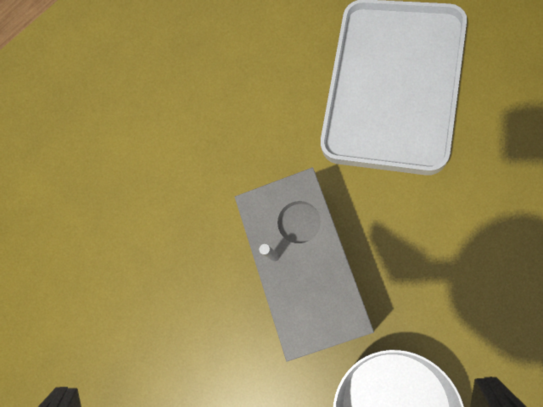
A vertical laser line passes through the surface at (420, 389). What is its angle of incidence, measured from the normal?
0 degrees.
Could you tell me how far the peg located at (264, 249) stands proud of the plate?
4cm.
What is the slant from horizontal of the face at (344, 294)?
0 degrees.
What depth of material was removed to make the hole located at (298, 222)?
1cm.
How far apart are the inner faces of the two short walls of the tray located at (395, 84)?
14cm.
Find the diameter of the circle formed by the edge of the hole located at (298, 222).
3cm.
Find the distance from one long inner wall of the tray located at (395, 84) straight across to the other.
9cm.
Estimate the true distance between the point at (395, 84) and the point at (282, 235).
17cm.
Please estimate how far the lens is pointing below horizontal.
72 degrees.
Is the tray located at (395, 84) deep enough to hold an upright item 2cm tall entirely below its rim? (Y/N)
N.
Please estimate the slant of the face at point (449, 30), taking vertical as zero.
90 degrees.
